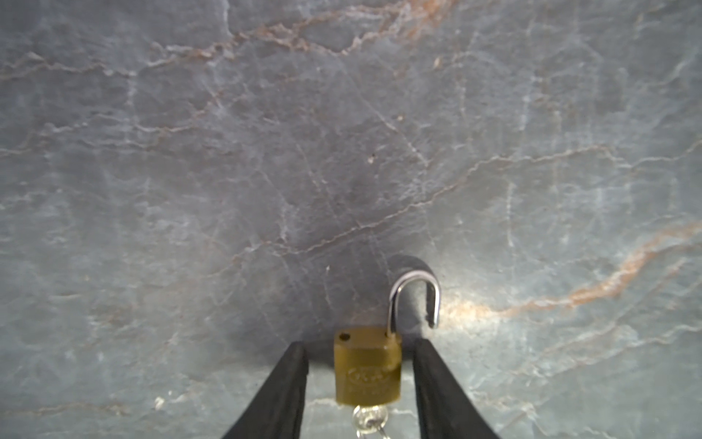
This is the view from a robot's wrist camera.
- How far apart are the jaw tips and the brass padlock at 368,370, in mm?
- About 7 mm
